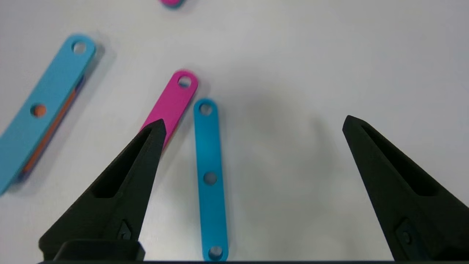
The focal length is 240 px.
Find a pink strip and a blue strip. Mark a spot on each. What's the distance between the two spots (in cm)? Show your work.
Pink strip: pixel (175, 99), depth: about 16.8 cm
Blue strip: pixel (209, 157), depth: about 16.9 cm
Difference across the image: about 4.8 cm
Depth difference = 16.9 - 16.8 = 0.1 cm
Distance = sqrt(difference across the image^2 + depth difference^2) = sqrt(4.8^2 + 0.1^2) = 4.8 cm
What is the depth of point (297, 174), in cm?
18.3
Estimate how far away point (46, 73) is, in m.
0.158
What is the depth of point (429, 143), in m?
0.208
